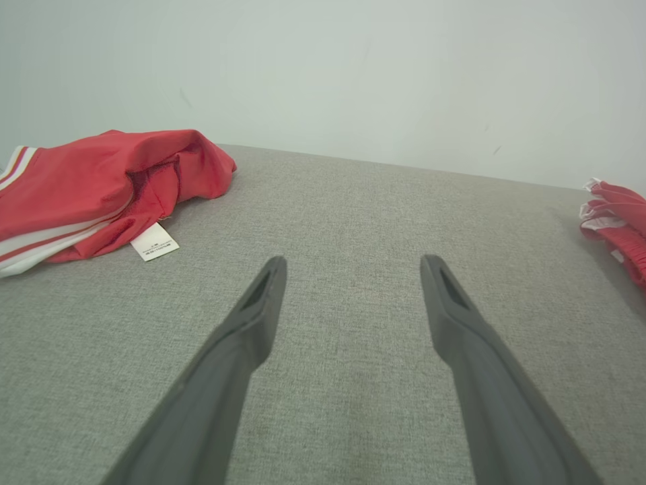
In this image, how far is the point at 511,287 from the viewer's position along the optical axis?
24.0cm

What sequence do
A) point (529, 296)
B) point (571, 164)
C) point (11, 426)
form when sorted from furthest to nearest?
1. point (571, 164)
2. point (529, 296)
3. point (11, 426)

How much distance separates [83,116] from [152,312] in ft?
2.10

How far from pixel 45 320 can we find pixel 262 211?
17.6cm

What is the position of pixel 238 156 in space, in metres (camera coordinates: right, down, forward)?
(-0.109, -0.112, 0.440)

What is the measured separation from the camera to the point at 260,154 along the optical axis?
448mm

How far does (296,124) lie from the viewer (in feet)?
2.04

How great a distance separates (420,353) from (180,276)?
17.6 centimetres

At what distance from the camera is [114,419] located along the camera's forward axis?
0.17 m

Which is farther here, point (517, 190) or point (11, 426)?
point (517, 190)

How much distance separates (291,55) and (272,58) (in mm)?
34

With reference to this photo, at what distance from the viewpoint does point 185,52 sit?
0.58 m

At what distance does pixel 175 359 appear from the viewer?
0.634 feet

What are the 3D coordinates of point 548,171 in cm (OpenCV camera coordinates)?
(43.9, -14.0, 60.0)

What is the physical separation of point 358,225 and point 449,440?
18.7 centimetres

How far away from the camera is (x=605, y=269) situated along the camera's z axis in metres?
0.27

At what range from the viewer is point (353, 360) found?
0.634 ft

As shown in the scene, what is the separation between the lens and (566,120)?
55.0cm

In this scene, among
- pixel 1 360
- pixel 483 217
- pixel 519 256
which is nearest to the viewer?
pixel 1 360

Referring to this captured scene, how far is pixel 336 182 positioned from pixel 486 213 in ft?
0.55

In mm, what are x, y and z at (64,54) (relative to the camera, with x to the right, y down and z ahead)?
(-462, -336, 605)

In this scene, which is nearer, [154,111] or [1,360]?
[1,360]

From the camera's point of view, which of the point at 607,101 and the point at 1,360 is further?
the point at 607,101
